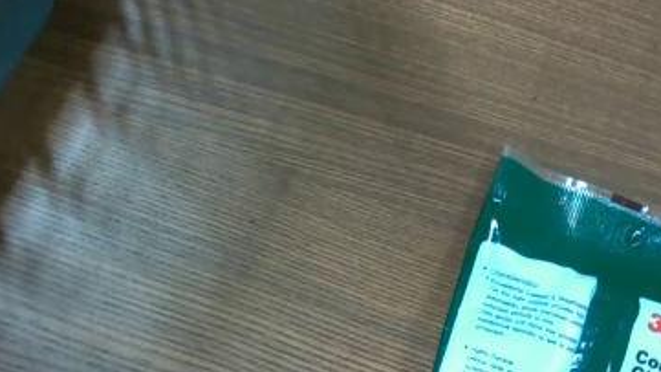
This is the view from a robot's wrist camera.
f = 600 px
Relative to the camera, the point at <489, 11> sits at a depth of 28.9 cm.
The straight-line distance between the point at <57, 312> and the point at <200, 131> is 9.3 cm.
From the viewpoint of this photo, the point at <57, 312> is 24.5 cm away.
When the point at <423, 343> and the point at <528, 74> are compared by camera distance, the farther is the point at <528, 74>.
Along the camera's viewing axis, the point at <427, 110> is 27.3 cm out.
